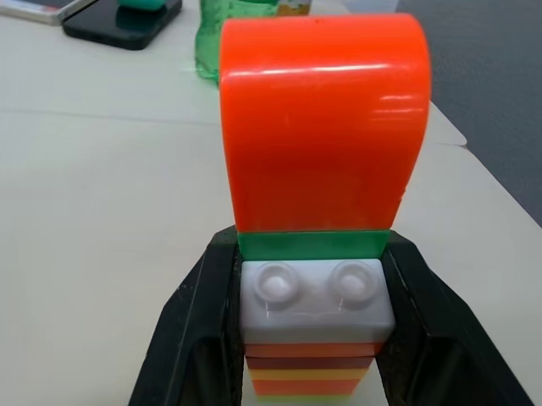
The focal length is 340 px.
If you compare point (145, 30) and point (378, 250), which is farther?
point (145, 30)

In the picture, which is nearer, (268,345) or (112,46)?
(268,345)

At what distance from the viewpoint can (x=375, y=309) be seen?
0.217 feet

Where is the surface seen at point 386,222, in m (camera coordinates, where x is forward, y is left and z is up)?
(0.065, -0.023, -0.004)

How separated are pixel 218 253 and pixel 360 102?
0.133 feet

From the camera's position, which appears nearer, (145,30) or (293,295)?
(293,295)

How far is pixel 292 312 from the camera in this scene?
0.066 meters

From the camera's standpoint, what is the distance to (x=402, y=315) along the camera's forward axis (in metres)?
0.063

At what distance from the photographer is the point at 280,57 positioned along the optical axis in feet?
0.181

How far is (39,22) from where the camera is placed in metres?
0.310

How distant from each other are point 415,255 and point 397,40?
0.137 ft

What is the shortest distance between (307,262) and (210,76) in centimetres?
25.8

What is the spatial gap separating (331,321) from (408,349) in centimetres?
1.5

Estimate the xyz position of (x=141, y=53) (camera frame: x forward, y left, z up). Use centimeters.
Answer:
(31.0, 11.6, 13.9)

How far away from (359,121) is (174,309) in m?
0.047

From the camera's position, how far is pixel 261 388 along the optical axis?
93mm

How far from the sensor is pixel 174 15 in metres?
0.379

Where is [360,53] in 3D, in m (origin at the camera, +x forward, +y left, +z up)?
(0.055, -0.016, 0.025)

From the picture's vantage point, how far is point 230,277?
0.065 meters

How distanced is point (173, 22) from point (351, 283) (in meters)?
0.397

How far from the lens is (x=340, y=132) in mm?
55
